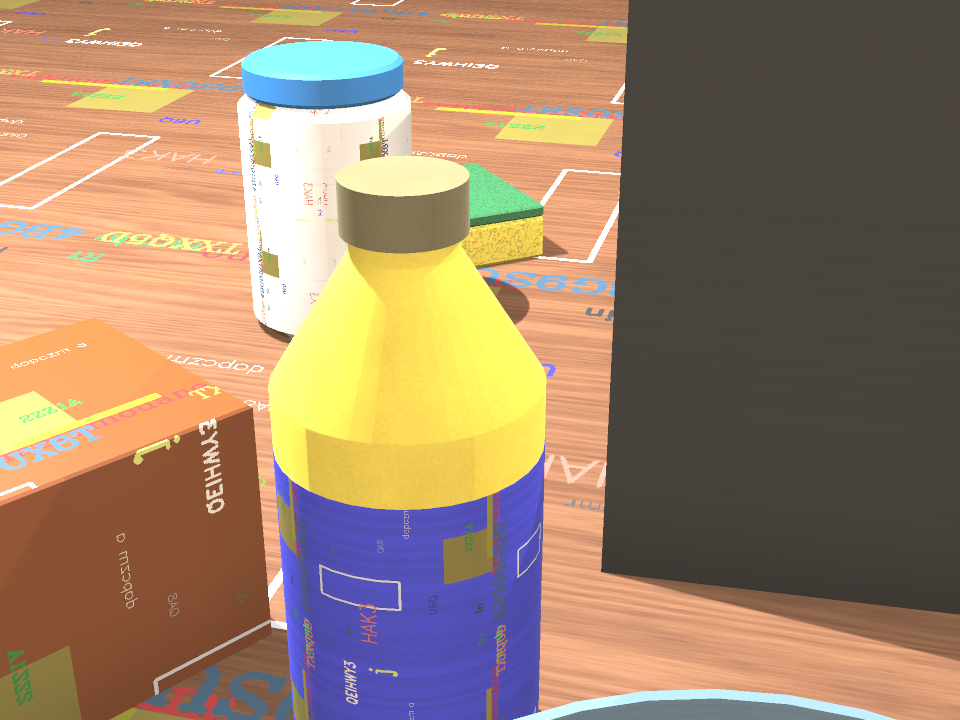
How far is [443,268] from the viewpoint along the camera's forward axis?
11.43 inches

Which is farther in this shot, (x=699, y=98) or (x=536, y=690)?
(x=699, y=98)

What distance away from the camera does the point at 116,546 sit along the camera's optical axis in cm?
35.5

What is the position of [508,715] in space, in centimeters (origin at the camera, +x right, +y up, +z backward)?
(0.7, -9.0, -32.9)

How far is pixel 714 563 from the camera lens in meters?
0.43

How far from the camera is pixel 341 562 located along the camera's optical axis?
300 mm

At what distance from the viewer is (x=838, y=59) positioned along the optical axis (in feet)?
1.16

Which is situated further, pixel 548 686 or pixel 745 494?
pixel 745 494

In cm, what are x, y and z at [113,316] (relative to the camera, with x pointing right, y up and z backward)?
(-17.9, 2.1, -63.5)

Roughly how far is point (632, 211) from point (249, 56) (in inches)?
10.38

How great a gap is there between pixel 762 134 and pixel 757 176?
12 millimetres

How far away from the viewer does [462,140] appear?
2.994ft

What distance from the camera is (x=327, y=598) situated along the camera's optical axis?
0.31m

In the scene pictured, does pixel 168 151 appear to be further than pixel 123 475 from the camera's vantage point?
Yes

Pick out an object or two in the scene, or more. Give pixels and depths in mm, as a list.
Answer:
- jar (301, 155): 561 mm

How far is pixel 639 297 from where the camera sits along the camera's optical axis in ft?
1.30

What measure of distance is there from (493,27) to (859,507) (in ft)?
3.09

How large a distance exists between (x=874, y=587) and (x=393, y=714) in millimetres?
183
